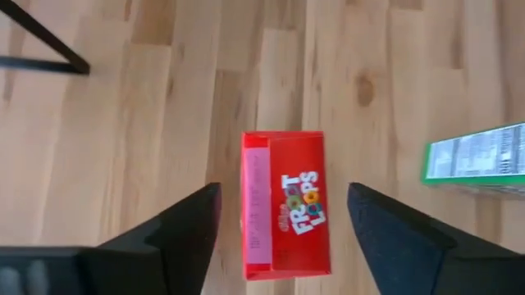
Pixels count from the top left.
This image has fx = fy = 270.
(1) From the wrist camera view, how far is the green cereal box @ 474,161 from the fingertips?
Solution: 19 cm
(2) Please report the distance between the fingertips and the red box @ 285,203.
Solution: 2 cm
